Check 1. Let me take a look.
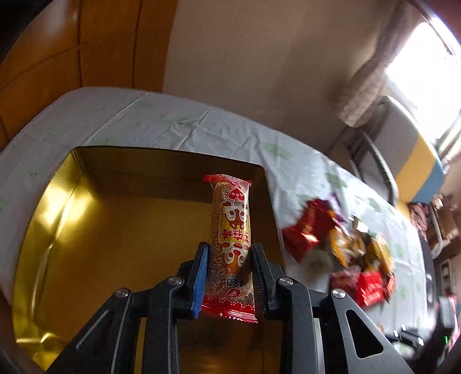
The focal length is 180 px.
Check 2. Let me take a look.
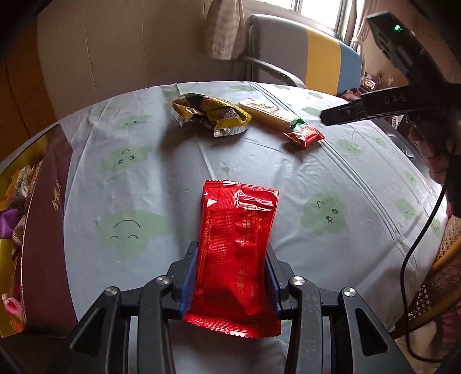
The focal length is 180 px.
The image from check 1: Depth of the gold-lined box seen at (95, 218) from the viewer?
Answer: 17.5 cm
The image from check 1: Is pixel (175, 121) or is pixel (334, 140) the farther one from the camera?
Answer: pixel (334, 140)
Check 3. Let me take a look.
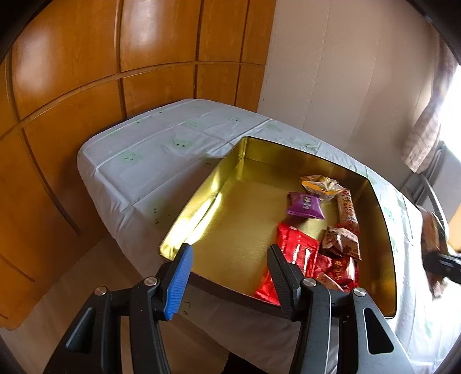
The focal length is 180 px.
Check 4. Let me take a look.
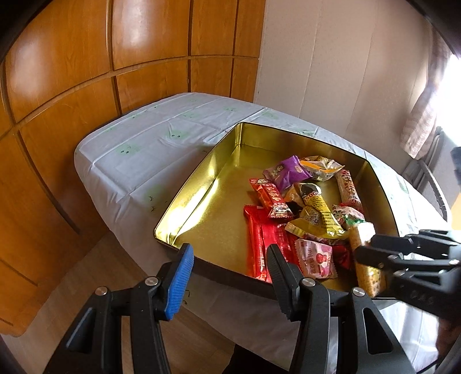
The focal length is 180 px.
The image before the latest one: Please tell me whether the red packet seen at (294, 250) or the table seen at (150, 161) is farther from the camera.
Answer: the table
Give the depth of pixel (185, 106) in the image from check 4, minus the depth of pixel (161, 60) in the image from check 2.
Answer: -32.6 cm
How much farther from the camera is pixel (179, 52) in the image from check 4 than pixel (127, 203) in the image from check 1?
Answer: 35.3 cm
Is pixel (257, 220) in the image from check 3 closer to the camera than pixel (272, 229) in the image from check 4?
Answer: no
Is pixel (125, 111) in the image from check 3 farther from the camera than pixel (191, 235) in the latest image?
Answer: yes
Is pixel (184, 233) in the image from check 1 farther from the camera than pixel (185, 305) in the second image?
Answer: yes
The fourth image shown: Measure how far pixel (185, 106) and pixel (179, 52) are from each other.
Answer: 35.2 cm
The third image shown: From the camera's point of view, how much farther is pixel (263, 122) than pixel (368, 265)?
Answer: 31.2 cm
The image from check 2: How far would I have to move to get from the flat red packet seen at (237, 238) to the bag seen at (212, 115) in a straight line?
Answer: 15.7 cm
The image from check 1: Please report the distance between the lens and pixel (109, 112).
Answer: 29.5 cm
